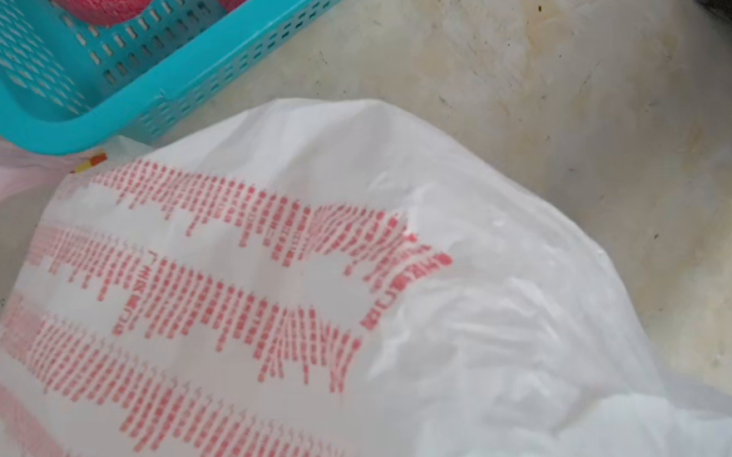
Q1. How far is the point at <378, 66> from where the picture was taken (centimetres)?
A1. That's 35.5 centimetres.

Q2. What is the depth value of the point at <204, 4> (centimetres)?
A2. Roughly 34.1 centimetres.

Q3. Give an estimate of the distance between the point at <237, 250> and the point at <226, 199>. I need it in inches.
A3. Estimated: 0.7 inches.

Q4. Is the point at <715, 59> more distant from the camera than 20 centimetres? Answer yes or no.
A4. yes

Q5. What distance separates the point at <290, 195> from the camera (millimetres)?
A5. About 147 millimetres.

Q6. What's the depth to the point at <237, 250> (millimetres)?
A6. The camera is 148 millimetres from the point at <237, 250>.

